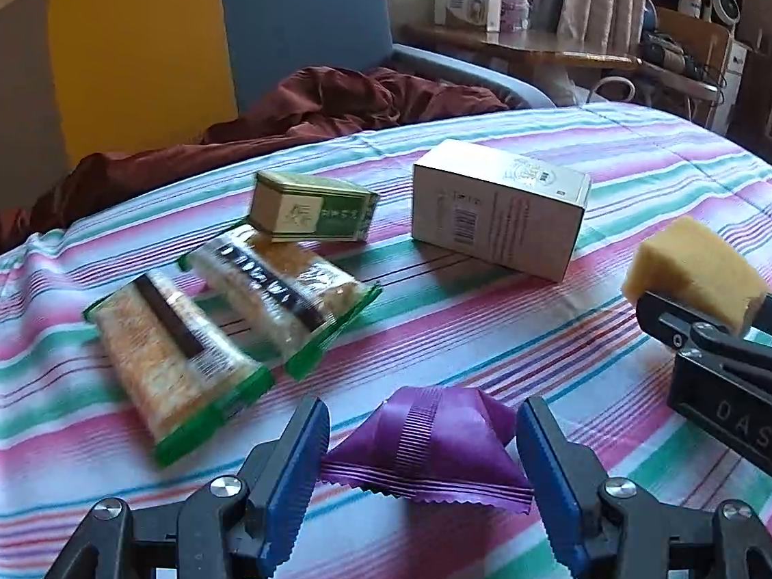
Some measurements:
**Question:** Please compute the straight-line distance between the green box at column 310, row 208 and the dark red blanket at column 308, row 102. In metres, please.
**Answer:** Roughly 0.361 metres.

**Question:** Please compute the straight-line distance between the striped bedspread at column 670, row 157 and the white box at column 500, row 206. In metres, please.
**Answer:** Roughly 0.330 metres.

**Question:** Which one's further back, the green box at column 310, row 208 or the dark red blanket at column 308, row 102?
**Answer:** The dark red blanket lies farther out.

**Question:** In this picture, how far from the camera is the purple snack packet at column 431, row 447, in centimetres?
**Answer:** Approximately 10.1 centimetres.

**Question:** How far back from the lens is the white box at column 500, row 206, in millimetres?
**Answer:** Its depth is about 220 millimetres.

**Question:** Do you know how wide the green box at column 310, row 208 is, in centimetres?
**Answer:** Looks like 3.5 centimetres.

